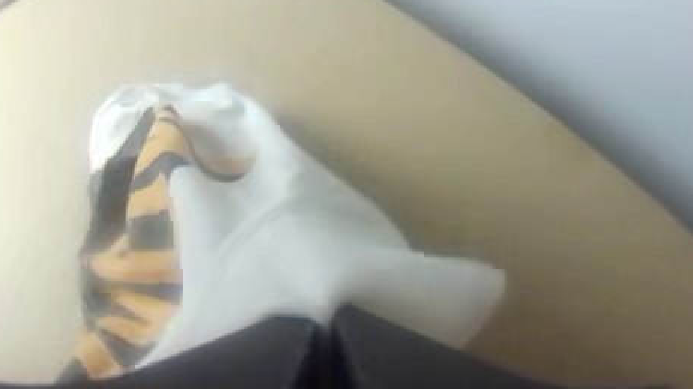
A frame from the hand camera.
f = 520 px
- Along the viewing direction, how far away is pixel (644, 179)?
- About 47.7 centimetres.
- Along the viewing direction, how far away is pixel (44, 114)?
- About 41.2 centimetres.
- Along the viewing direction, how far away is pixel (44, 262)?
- About 32.8 centimetres.
